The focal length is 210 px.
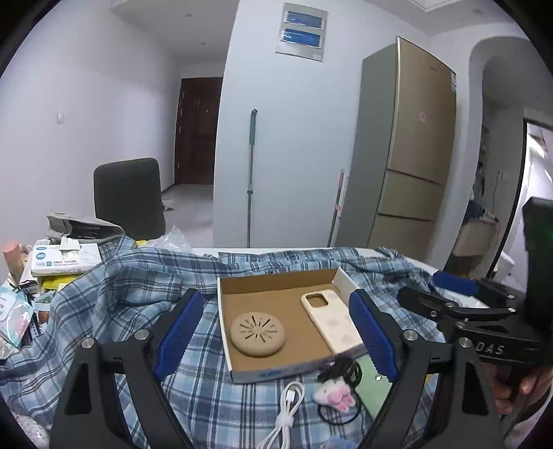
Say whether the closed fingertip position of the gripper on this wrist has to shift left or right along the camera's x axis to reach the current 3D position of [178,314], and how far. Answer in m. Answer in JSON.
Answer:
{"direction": "left", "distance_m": 0.044}

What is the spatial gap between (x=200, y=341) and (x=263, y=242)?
4.395 feet

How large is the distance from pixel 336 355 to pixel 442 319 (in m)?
0.167

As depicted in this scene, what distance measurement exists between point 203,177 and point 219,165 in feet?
9.107

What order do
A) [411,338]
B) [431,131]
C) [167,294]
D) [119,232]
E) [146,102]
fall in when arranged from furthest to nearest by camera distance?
1. [146,102]
2. [431,131]
3. [119,232]
4. [167,294]
5. [411,338]

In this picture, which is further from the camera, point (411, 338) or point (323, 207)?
point (323, 207)

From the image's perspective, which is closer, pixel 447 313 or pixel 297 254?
pixel 447 313

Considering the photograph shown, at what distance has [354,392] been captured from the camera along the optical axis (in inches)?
8.04

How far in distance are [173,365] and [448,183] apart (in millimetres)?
1751

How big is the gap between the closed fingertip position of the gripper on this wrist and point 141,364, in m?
0.092

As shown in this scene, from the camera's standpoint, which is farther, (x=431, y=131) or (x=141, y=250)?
(x=431, y=131)

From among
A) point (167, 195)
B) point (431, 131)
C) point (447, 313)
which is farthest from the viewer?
point (167, 195)

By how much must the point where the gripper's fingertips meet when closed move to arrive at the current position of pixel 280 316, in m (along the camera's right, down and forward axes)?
(0.007, 0.104, 0.204)

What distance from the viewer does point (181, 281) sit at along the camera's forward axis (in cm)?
32.2

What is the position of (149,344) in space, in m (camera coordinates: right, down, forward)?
(-0.050, 0.044, 0.064)

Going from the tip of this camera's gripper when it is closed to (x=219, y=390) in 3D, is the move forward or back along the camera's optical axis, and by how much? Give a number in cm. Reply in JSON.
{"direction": "forward", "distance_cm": 7.0}

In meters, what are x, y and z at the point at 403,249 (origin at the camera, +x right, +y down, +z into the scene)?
(0.814, 0.105, 1.188)

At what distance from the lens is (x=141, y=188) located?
851 millimetres

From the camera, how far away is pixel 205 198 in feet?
10.993

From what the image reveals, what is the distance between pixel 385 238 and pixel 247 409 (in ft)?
3.882

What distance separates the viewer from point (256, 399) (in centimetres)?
19.7

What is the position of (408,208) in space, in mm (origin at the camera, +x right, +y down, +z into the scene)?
(772, -146, 1069)

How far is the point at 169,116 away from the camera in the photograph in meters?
2.946

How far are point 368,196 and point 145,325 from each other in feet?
4.101

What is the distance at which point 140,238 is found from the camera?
921mm

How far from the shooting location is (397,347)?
0.064m

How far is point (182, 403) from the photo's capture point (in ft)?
0.556
